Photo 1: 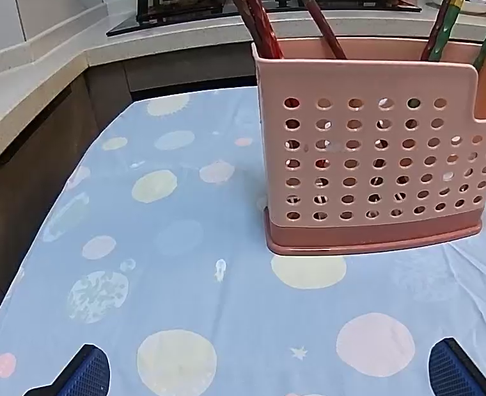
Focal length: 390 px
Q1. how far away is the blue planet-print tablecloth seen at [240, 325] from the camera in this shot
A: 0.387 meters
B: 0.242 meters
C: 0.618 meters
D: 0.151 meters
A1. B

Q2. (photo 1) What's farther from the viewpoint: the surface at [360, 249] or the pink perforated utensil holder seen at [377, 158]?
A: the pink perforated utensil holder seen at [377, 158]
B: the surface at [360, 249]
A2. B

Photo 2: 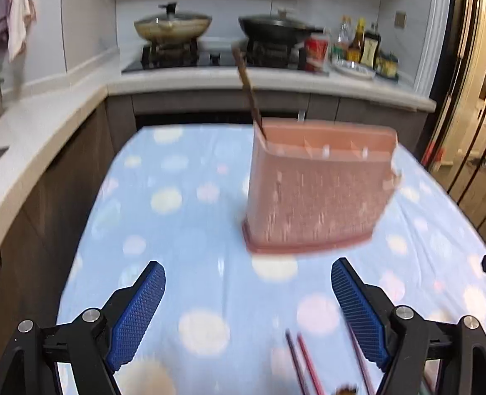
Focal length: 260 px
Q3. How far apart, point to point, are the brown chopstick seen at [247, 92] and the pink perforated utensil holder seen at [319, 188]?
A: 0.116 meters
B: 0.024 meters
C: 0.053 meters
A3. A

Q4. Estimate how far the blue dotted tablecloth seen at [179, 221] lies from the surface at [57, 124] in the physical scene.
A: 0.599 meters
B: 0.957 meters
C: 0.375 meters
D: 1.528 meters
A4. C

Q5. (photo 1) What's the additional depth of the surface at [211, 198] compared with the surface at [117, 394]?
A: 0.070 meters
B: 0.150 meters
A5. B

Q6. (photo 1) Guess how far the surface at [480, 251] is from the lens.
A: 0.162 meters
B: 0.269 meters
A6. B

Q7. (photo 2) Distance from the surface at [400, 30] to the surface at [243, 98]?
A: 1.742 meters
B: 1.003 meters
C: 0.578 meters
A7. B

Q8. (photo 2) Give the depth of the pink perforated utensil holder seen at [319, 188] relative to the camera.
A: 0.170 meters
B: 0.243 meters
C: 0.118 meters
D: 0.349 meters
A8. B

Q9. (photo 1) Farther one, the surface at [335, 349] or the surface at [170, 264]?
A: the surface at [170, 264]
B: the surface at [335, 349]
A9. A

